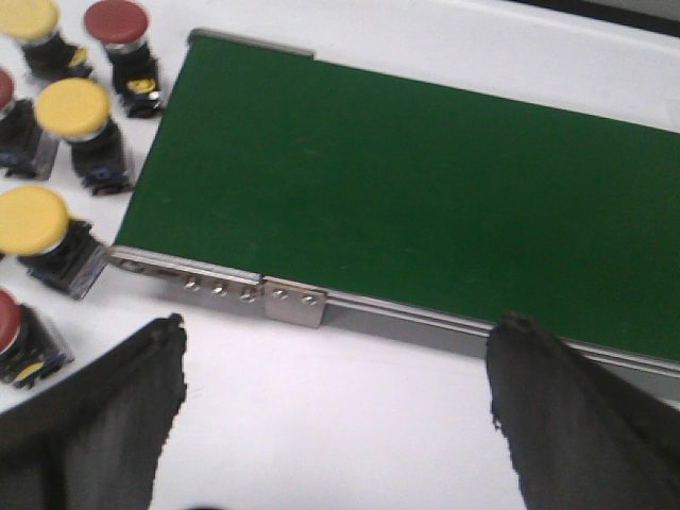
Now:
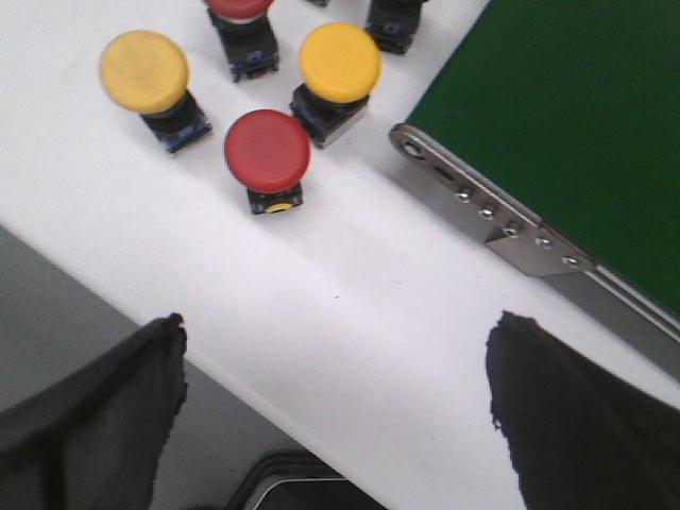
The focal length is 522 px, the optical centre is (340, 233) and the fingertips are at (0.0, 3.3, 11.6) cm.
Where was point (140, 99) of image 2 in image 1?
out of view
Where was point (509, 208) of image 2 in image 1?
[228, 278]
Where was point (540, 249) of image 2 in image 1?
[282, 300]
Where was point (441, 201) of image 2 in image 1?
[208, 298]
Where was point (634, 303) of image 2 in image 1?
[377, 309]
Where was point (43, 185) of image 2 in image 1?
out of view
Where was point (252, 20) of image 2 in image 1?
out of view
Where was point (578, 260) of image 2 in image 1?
[312, 296]
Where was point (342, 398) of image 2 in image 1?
out of view
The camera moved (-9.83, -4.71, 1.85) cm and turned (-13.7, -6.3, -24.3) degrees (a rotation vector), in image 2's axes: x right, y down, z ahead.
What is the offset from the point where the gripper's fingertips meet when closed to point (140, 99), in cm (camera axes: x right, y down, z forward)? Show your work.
In image 1: out of view, so can't triangulate
Depth by eye ≈ 22.9 cm
Right of the camera = (x − centre x) × depth ÷ focal length = (140 − 340) × 22.9 ÷ 522 = -8.8 cm
Down from the camera = (y − centre y) × depth ÷ focal length = (99 − 233) × 22.9 ÷ 522 = -5.9 cm
From the fingertips = (right, down, depth) − fingertips = (-8.8, -5.9, 22.9) − (0.0, 3.3, 11.6) = (-8.8, -9.2, 11.3) cm
Would the fingertips close on that exact spot? no
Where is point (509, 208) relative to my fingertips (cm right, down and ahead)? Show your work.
In image 1: (228, 278)
Lens distortion: small
With the camera's turn undone = (228, 278) rotated by (13.7, 6.3, 24.3) degrees = (302, 118)
Disparity in x = 302 − 509 = -207 px
Pixels from centre = 302 − 340 = -38 px
Depth = (focal length × move right − pixels from centre × move ahead) ÷ disparity = (522 × (-9.83) − (-38) × 1.85) ÷ (-207) = (-5131.26 − (-70.3)) ÷ (-207) = -5060.96 ÷ (-207) = 24.4 cm
Right of the camera = (x − centre x) × depth ÷ focal length = (509 − 340) × 24.4 ÷ 522 = 7.9 cm
Down from the camera = (y − centre y) × depth ÷ focal length = (208 − 233) × 24.4 ÷ 522 = -1.2 cm
From the fingertips = (right, down, depth) − fingertips = (7.9, -1.2, 24.4) − (0.0, 3.3, 11.6) = (7.9, -4.5, 12.8) cm
Would the fingertips close on that exact spot? no
